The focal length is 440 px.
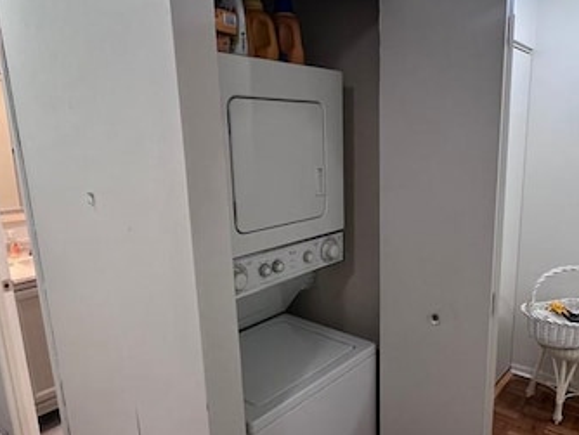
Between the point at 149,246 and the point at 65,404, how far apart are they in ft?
3.26

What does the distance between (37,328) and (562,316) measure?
9.14 feet

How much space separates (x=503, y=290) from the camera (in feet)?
8.04

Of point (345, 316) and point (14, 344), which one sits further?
point (14, 344)

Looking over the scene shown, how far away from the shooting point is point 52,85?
1.27 m

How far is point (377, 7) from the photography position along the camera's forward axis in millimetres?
1531

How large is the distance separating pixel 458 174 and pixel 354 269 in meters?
0.60

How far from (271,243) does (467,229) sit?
1.98 feet

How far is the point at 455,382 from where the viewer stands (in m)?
1.40

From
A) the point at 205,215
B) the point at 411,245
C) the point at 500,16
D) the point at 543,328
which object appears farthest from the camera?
the point at 543,328

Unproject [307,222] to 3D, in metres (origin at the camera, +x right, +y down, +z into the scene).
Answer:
(0.07, 0.02, 1.43)

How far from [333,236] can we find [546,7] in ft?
6.22

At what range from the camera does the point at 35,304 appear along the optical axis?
2491 mm

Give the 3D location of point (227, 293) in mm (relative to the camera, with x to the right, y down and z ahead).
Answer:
(-126, 174, 1015)

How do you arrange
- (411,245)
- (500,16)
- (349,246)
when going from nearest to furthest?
(500,16), (411,245), (349,246)

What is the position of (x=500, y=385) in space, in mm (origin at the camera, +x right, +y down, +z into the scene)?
(1331, 1057, 2535)

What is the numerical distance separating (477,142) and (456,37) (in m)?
0.31

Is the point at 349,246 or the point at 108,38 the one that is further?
the point at 349,246

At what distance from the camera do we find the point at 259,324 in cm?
184

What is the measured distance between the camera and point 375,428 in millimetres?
1663

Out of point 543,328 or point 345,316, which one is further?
point 543,328

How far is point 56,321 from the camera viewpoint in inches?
63.1

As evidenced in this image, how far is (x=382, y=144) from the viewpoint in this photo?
4.75ft
